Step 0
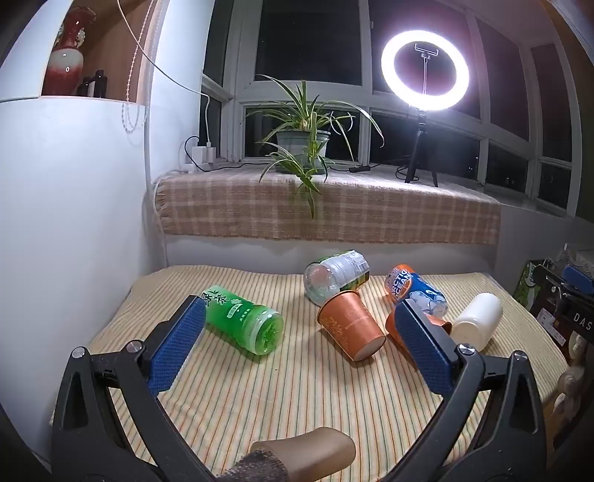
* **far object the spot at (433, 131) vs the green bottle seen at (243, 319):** The spot at (433, 131)
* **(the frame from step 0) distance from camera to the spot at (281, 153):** 412mm
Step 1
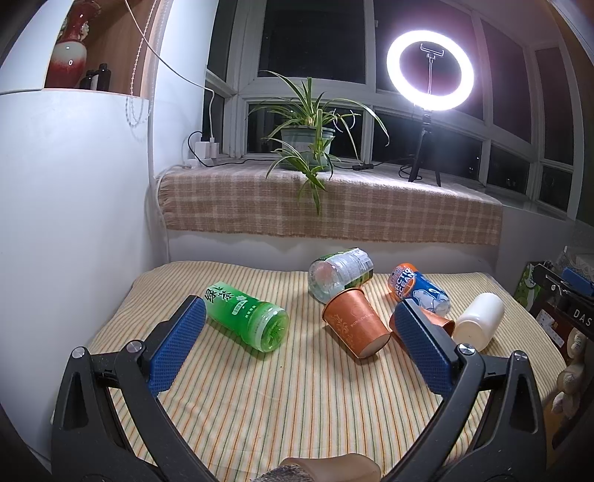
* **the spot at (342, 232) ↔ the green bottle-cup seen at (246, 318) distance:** 309mm
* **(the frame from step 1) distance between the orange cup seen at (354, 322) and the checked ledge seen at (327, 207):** 274mm
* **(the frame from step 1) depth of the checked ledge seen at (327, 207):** 481mm
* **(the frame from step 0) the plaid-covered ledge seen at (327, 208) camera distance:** 479mm
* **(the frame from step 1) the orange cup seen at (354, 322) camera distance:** 266mm
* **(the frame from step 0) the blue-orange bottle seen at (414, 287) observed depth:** 335mm
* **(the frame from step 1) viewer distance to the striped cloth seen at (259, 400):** 203mm
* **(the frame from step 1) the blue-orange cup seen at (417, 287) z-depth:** 335mm
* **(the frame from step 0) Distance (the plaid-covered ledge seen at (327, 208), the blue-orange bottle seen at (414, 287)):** 243mm
